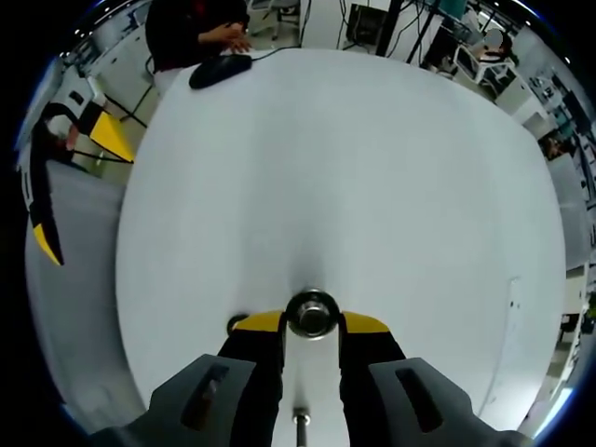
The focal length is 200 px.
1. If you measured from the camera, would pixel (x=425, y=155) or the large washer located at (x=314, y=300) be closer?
the large washer located at (x=314, y=300)
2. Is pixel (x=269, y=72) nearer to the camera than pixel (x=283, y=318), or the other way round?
pixel (x=283, y=318)
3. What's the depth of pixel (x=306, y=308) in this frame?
12.1 centimetres
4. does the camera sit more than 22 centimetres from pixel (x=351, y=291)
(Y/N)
N
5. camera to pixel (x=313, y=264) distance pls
17.8 centimetres
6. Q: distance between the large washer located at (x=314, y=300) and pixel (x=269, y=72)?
32.0 centimetres
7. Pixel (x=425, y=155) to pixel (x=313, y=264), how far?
19.6 centimetres
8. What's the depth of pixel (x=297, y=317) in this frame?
12.0 centimetres
